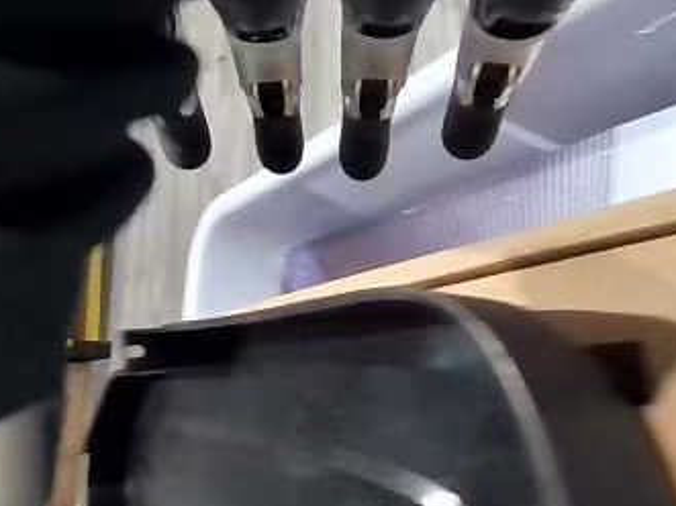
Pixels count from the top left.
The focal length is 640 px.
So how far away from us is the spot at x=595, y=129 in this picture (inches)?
12.3 inches

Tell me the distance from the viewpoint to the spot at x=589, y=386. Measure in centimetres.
13.4 centimetres

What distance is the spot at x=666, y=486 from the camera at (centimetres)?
15.0 centimetres

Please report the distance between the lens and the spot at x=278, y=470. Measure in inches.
7.7 inches

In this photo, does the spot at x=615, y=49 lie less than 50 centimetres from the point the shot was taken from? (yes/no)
yes

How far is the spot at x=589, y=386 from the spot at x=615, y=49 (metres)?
0.193 metres

